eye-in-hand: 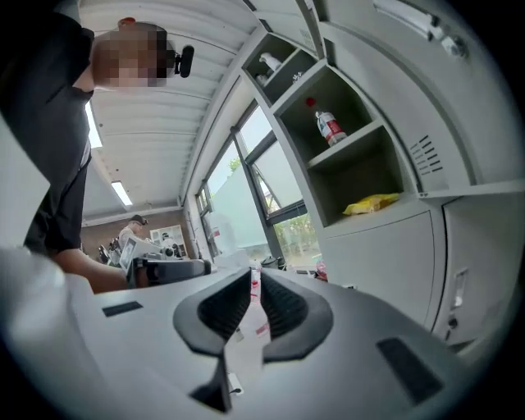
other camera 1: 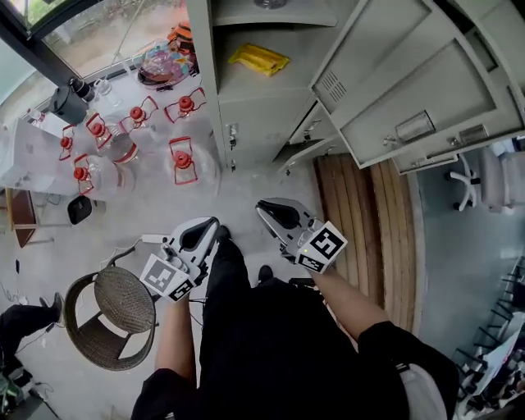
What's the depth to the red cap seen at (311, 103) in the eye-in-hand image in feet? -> 1.2
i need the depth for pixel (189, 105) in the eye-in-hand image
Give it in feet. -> 4.5
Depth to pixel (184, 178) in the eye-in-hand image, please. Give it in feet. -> 10.0
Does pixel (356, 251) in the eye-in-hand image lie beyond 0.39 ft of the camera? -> yes
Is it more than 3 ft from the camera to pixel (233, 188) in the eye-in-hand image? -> yes
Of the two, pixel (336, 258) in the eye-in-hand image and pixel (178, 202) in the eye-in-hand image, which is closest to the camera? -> pixel (336, 258) in the eye-in-hand image
